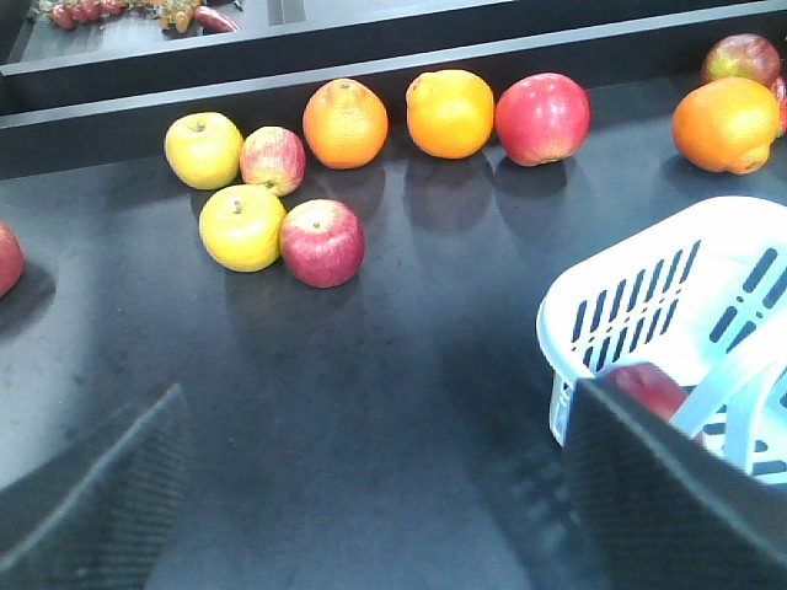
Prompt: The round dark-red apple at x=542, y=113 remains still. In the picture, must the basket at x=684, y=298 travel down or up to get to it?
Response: up

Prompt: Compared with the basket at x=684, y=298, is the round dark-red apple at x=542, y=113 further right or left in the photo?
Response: left

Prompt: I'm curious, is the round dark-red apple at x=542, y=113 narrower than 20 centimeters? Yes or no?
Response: yes

